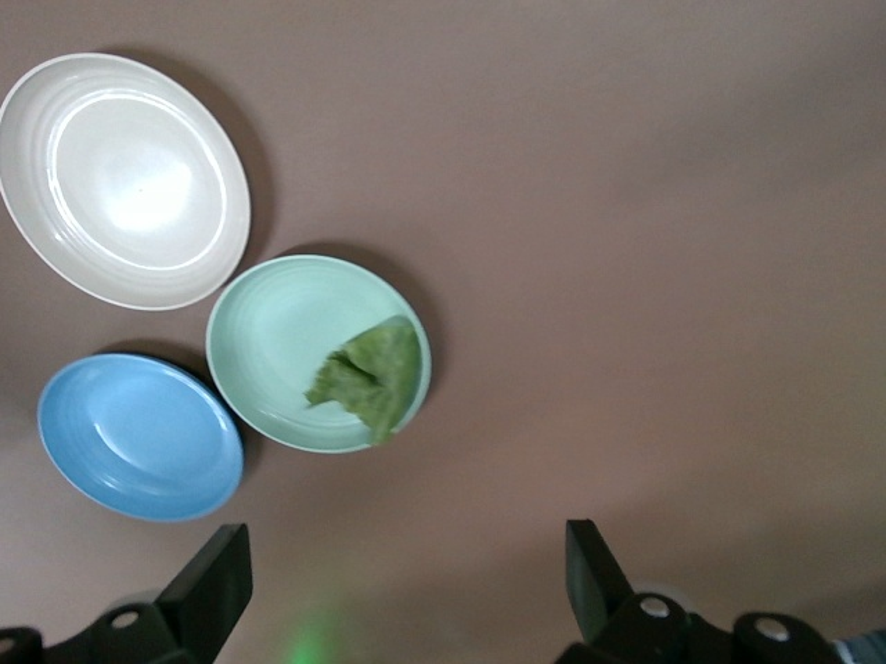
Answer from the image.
How wide is the blue plate seen at (x=136, y=432), so I know how far to open the claw?
A. 20.2 centimetres
B. 37.1 centimetres
A

At what distance from the camera does the mint green plate seen at (x=294, y=307) appear?
A. 10.0 centimetres
B. 21.9 centimetres
C. 47.6 centimetres
D. 4.6 centimetres
C

